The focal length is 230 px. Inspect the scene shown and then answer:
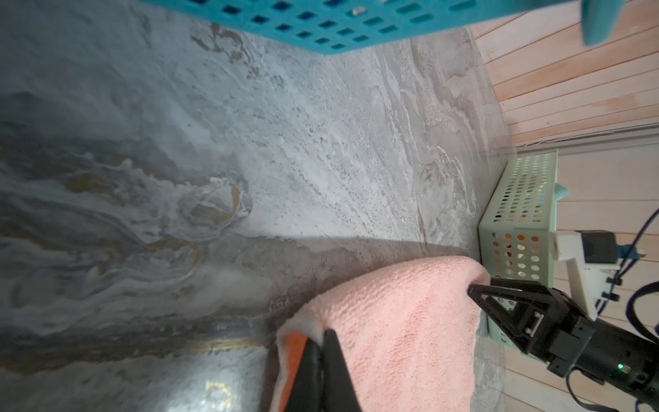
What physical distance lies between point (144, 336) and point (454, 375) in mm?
330

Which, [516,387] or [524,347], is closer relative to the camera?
[524,347]

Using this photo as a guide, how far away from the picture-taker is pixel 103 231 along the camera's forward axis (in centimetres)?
7.1

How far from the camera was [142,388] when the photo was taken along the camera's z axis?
3.09 inches

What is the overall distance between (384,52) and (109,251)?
0.651 feet

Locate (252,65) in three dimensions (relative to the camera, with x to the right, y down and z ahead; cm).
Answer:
(-3.1, -6.1, 10.3)

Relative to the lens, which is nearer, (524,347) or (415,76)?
(415,76)

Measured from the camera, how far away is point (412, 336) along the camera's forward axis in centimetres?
20.3

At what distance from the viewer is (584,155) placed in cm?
60.0

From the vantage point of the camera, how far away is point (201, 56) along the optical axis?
89 mm

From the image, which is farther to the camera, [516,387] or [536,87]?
[516,387]

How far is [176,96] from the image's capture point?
8.4cm

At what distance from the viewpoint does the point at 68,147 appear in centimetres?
6.6

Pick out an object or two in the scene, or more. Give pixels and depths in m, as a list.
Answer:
- pink towel [392,321]: 0.172 m
- pale green tray [517,213]: 0.350 m

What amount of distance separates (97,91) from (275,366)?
0.124 meters

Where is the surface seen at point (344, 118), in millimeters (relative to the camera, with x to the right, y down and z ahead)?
(14, -55, 146)

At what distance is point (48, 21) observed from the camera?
0.063 m

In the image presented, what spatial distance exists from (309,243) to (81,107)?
99 millimetres
